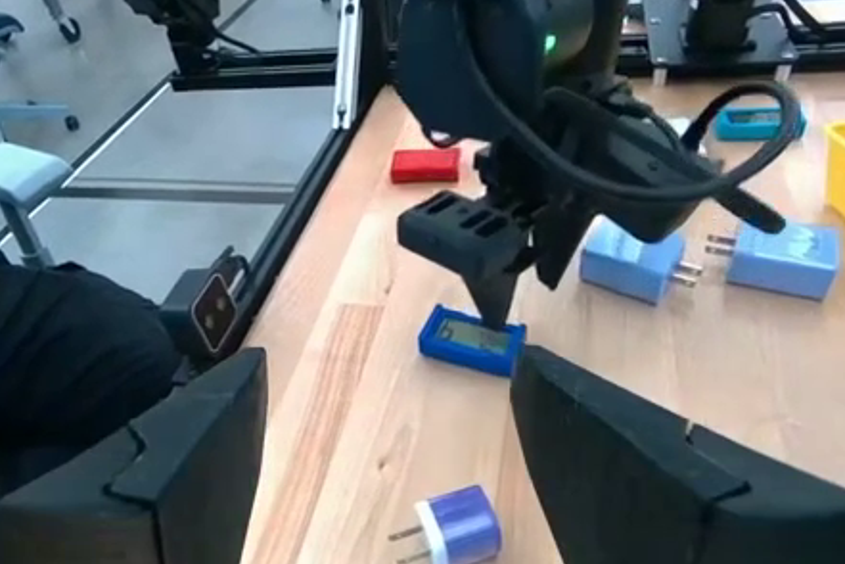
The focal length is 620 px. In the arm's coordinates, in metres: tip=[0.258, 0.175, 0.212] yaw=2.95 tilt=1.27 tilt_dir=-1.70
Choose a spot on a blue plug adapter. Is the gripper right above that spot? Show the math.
Blue plug adapter: pixel (786, 261)
Going straight down, the gripper lands: below the picture
Gap right in the picture: about 0.232 m
Gap up in the picture: about 0.228 m
Picture right, in the arm's axes = (cos(yaw), sin(yaw)) = (cos(2.95), sin(2.95)) = (-0.982, 0.190)
Picture up, in the arm's axes = (-sin(yaw), cos(yaw)) = (-0.190, -0.982)
Move = gap right * picture right + gap up * picture up = 0.232 * (-0.982, 0.190) + 0.228 * (-0.190, -0.982) = (-0.271, -0.180) m
Goal = tip + move = (0.258, 0.175) + (-0.271, -0.180) = (-0.013, -0.005) m
Length of the move = sqrt((-0.271)^2 + (-0.180)^2) = 0.325 m
Lined up (within 0.02 m)? 0.325 >= 0.02, so no
